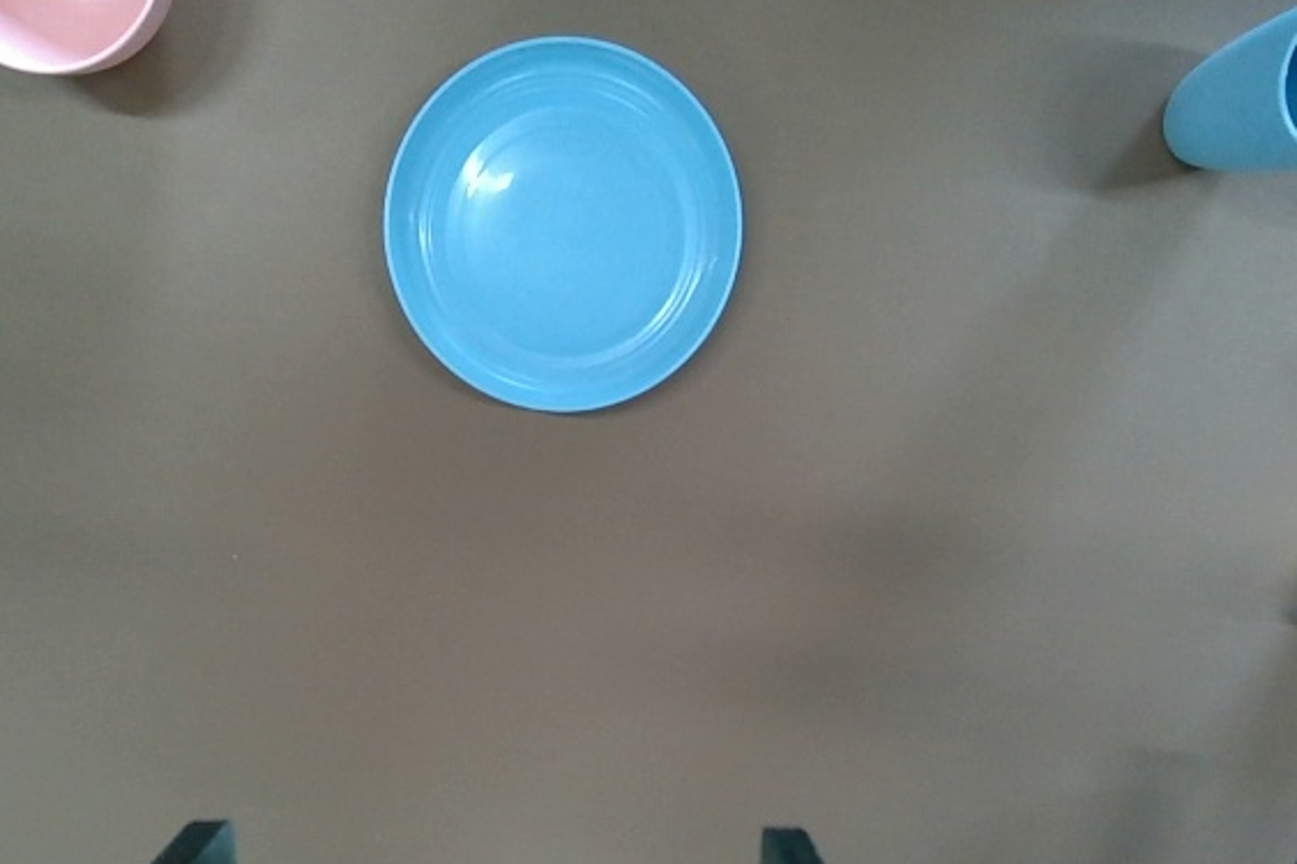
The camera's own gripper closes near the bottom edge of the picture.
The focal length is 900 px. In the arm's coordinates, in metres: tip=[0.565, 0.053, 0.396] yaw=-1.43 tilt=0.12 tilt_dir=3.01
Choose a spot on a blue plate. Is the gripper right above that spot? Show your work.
Blue plate: at (567, 210)
Spot straight below the gripper: (562, 473)
Offset right in the image ~ 0.006 m
Offset up in the image ~ 0.155 m
Image right, in the arm's axes = (cos(yaw), sin(yaw)) = (cos(-1.43), sin(-1.43)) = (0.140, -0.990)
Image up, in the arm's axes = (-sin(yaw), cos(yaw)) = (0.990, 0.140)
Move = offset right * image right + offset up * image up = 0.006 * (0.140, -0.990) + 0.155 * (0.990, 0.140) = (0.154, 0.016) m
Goal = tip + move = (0.565, 0.053) + (0.154, 0.016) = (0.719, 0.069) m
Length of the move = sqrt(0.154**2 + 0.016**2) = 0.155 m
Lined up (within 0.02 m)? 0.155 >= 0.02, so no
